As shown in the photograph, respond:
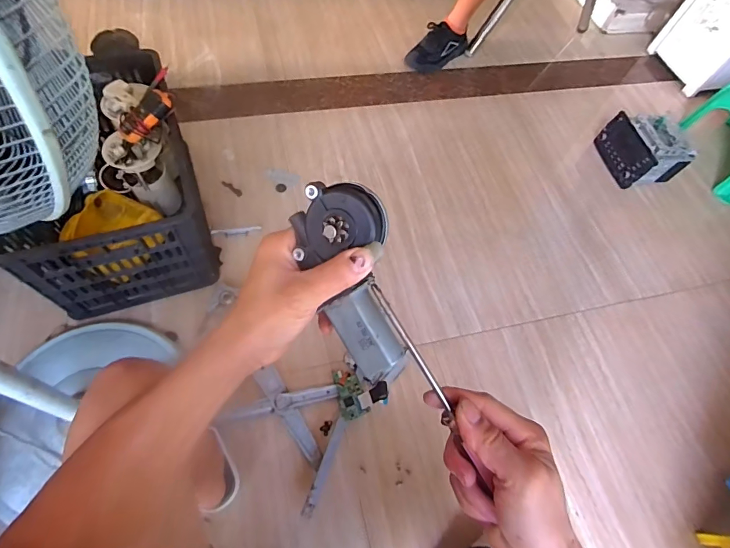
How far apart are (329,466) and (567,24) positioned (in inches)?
65.58

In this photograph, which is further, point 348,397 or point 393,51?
point 393,51

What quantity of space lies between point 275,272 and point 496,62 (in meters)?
1.38

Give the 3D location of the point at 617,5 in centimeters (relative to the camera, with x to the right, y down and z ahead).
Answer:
(86.2, -91.8, 143.8)

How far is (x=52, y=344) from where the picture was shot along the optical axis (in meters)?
0.80

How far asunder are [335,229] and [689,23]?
5.219ft

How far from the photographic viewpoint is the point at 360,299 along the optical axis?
0.31m

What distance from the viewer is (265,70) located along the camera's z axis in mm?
1256

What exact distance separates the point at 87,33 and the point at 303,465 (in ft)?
4.72

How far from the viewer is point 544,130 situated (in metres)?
1.28

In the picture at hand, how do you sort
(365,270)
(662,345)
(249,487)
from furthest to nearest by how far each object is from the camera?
(662,345), (249,487), (365,270)

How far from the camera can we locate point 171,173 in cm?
91.3

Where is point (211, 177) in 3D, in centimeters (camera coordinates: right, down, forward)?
(-40.7, -25.5, 106.6)

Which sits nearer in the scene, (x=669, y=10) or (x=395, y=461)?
(x=395, y=461)

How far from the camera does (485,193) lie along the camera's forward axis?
113.7cm

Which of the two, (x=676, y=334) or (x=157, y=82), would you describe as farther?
(x=676, y=334)

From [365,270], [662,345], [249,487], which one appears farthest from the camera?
[662,345]

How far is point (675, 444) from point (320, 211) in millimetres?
969

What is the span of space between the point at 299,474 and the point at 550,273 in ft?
2.45

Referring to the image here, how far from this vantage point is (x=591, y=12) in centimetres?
141.6

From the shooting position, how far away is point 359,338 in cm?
31.0

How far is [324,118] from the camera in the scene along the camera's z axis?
1210mm

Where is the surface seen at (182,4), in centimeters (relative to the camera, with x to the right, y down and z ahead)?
(-61.4, -90.3, 135.4)
